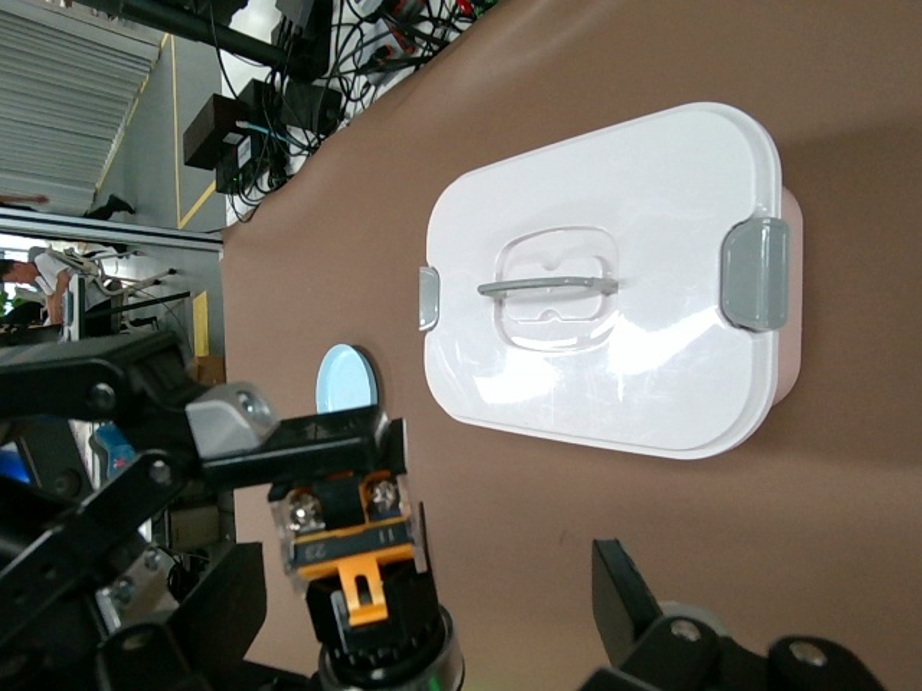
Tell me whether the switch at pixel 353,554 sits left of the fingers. yes
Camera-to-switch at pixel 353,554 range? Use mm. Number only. 107
